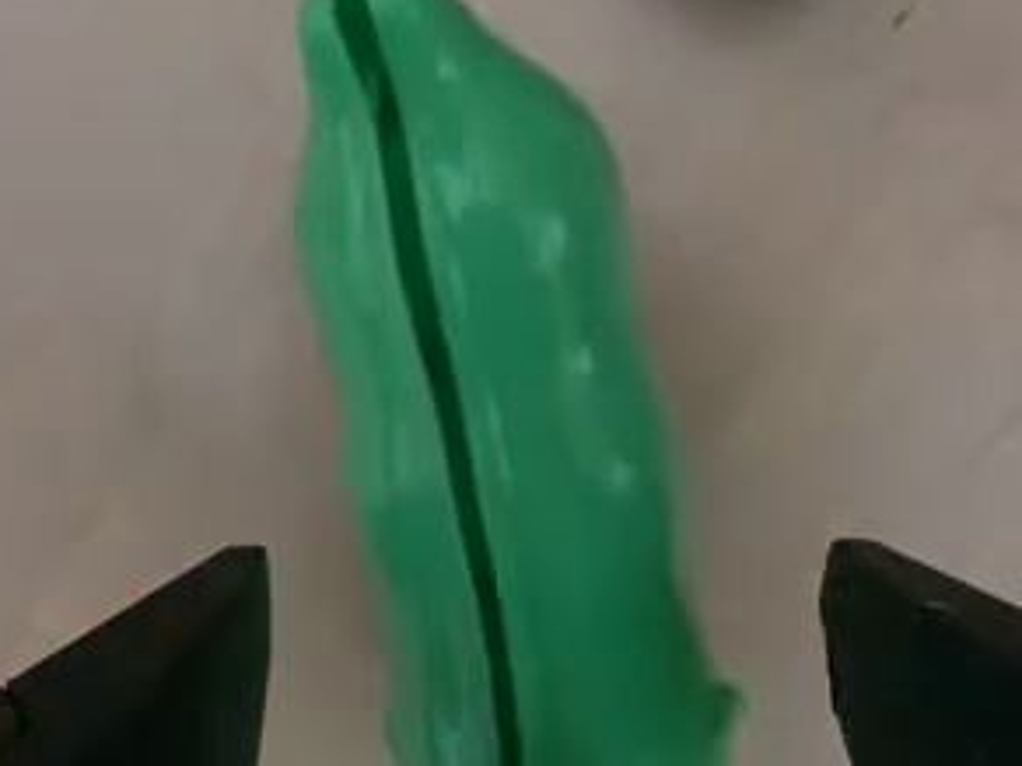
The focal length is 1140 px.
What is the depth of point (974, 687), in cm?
7.6
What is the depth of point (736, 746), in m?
0.122
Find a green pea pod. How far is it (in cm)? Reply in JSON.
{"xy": [565, 704], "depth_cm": 9.5}
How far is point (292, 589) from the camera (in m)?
0.120
